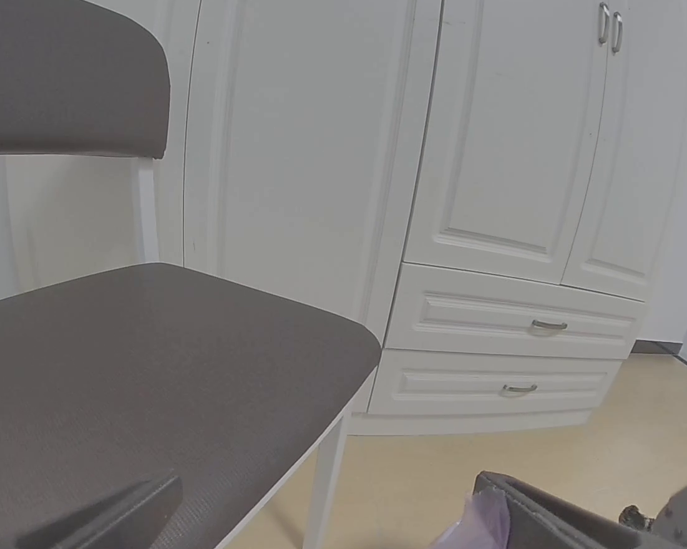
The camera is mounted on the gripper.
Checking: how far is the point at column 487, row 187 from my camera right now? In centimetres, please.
58.7 cm

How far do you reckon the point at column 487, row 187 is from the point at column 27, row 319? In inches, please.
27.6 in

